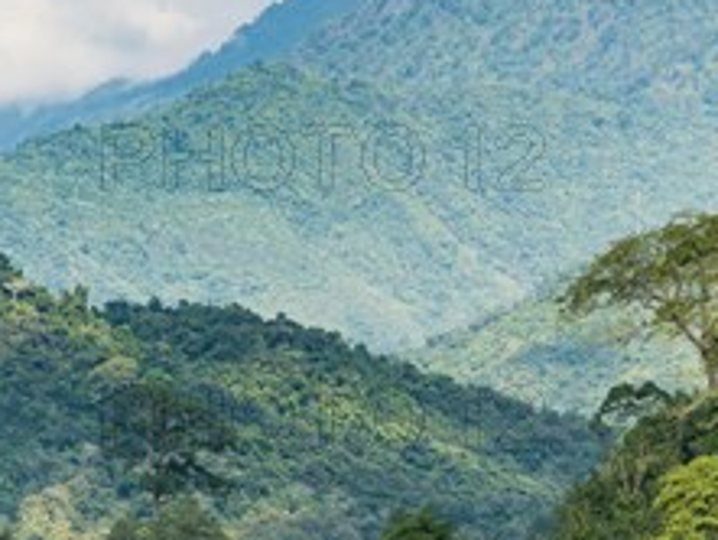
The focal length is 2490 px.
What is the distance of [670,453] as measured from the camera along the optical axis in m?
64.3

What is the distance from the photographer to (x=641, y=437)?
66942 mm

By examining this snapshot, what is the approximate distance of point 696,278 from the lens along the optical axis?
5945 centimetres

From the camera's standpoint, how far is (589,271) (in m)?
60.0

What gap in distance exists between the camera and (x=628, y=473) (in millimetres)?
66585

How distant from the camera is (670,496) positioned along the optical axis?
164ft

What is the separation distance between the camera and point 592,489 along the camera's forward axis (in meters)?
68.2

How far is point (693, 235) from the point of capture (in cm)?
5885

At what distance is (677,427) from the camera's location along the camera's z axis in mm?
64672
